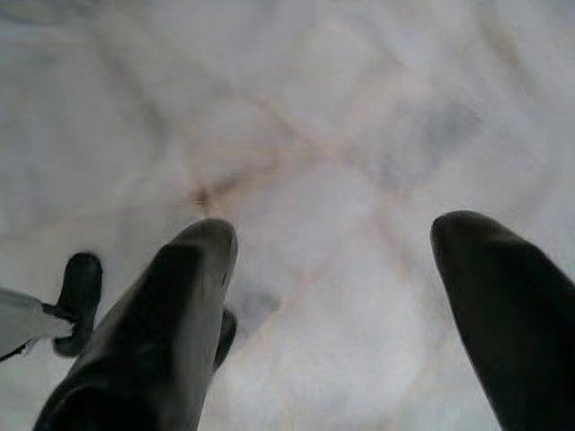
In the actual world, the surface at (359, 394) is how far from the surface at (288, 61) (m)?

Around 0.689 meters

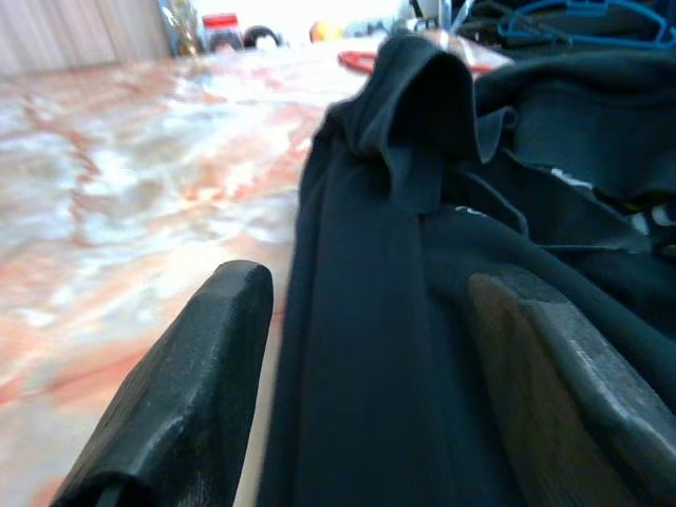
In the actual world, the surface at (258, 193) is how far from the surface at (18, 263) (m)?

Around 0.167 meters

